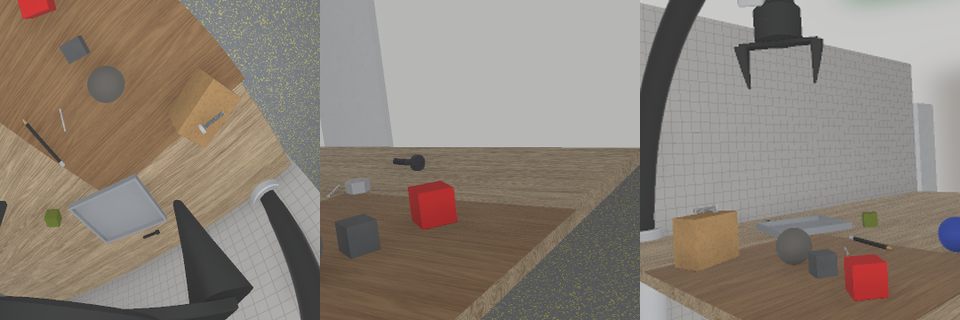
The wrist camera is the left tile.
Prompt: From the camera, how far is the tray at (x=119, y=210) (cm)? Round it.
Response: ~51 cm.

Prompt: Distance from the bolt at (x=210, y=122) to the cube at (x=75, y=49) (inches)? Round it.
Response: ~9 in.

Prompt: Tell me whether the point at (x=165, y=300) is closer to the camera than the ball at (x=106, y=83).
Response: No.

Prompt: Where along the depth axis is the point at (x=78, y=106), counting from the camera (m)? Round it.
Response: ~0.37 m.

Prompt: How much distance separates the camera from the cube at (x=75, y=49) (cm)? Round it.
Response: ~29 cm.

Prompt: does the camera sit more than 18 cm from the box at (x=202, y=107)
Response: Yes.

